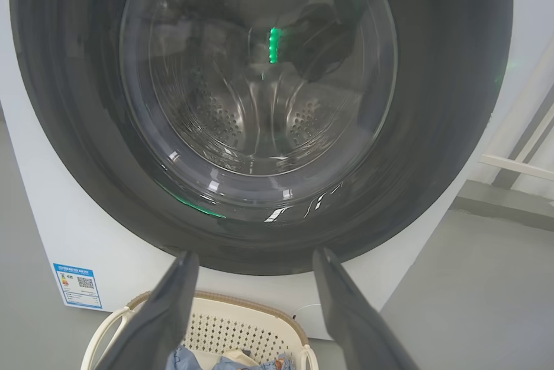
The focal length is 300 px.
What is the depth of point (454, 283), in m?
0.827
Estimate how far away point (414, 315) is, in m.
0.704
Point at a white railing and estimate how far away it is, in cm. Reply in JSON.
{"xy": [536, 165], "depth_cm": 123.5}
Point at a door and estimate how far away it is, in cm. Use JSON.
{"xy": [62, 118], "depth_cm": 31.4}
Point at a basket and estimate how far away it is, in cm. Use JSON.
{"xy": [240, 326], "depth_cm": 50.5}
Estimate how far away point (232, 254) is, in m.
0.411
